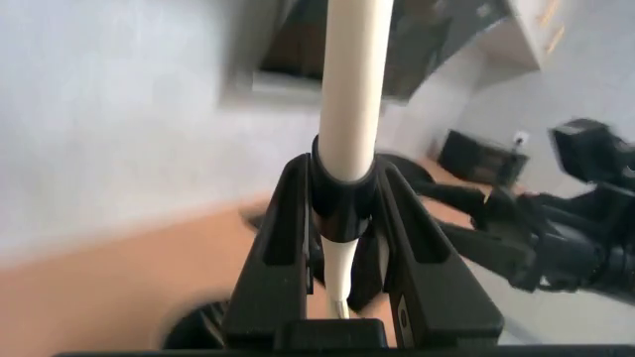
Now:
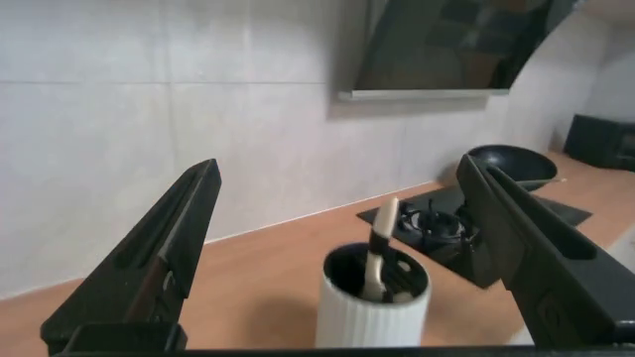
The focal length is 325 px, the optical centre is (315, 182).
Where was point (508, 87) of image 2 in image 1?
[407, 98]
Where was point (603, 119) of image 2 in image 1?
[471, 139]
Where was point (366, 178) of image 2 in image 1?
[255, 178]
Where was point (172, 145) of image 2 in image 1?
out of view
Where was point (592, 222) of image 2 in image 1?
hidden
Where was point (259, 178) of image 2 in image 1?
[110, 176]
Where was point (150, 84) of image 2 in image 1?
out of view
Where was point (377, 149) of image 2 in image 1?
[271, 146]
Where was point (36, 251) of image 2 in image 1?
out of view
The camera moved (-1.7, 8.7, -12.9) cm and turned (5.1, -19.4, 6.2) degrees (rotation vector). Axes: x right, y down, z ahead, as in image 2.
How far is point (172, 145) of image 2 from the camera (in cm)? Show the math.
Match in image 1: out of view, so can't triangulate
Estimated depth ≈ 65.7 cm
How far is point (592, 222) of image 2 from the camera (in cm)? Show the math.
Match in image 1: hidden, so can't triangulate
Estimated depth ≈ 98.2 cm
